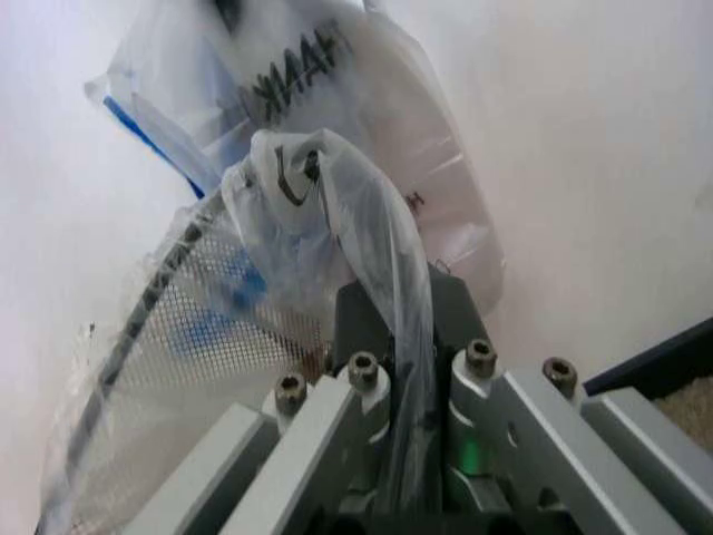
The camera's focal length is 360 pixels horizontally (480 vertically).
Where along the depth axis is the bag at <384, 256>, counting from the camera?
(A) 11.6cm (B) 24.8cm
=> (A) 11.6cm
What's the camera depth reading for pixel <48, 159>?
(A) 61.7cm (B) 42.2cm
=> (B) 42.2cm
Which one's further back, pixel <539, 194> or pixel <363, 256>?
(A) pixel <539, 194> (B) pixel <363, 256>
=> (A) pixel <539, 194>
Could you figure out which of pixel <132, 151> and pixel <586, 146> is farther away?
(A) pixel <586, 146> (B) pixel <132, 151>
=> (B) pixel <132, 151>
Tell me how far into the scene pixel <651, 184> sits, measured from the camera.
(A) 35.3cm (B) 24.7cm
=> (A) 35.3cm
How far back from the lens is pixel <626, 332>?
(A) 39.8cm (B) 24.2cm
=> (A) 39.8cm
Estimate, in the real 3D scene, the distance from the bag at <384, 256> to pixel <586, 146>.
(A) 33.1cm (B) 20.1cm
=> (A) 33.1cm
